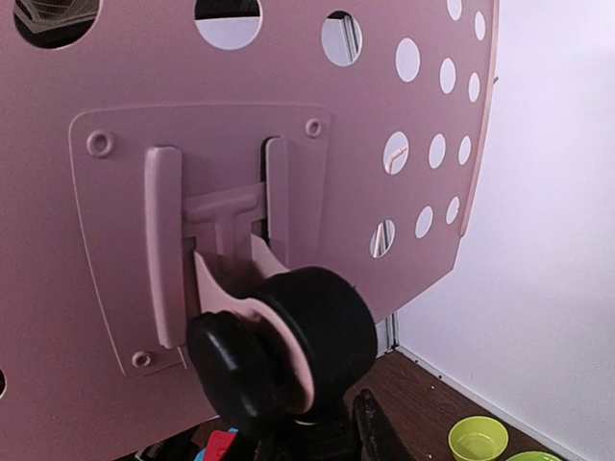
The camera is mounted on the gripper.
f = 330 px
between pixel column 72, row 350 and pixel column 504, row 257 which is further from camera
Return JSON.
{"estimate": "pixel column 504, row 257"}
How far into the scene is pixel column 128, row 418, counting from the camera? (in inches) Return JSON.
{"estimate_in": 3.6}
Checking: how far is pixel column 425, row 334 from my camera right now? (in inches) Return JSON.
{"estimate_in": 31.5}
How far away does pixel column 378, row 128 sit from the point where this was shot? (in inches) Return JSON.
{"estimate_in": 5.1}
